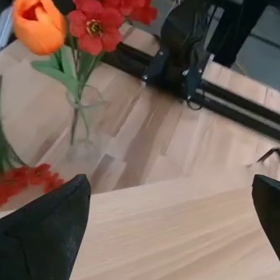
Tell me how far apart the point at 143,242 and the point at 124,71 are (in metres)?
0.439

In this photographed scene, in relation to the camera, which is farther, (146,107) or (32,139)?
(146,107)

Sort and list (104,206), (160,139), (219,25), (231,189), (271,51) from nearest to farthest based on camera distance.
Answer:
(104,206) → (231,189) → (160,139) → (219,25) → (271,51)

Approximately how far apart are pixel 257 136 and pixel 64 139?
1.363ft

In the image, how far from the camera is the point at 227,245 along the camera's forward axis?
256mm

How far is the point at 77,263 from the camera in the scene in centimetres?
22.4

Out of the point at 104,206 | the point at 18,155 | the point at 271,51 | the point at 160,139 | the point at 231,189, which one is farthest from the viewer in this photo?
the point at 271,51

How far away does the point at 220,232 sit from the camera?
263mm

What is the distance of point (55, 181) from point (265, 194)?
0.364 metres

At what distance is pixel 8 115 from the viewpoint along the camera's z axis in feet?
1.542

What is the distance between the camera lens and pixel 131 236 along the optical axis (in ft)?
0.804

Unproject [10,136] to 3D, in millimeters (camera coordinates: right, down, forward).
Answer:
(-224, -7, 448)

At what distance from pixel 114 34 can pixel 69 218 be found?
0.173 m

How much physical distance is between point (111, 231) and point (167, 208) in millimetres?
64

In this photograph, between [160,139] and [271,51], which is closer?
[160,139]

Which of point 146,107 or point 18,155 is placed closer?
point 18,155

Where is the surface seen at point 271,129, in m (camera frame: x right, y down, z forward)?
(0.303, -0.023, 0.567)

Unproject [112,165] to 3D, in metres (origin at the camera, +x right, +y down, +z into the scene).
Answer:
(-0.048, 0.046, 0.453)

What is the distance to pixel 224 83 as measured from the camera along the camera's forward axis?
0.644m

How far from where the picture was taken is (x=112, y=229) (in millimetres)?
245

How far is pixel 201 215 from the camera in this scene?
0.270m

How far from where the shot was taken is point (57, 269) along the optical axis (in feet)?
0.252

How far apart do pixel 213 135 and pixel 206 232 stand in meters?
0.311
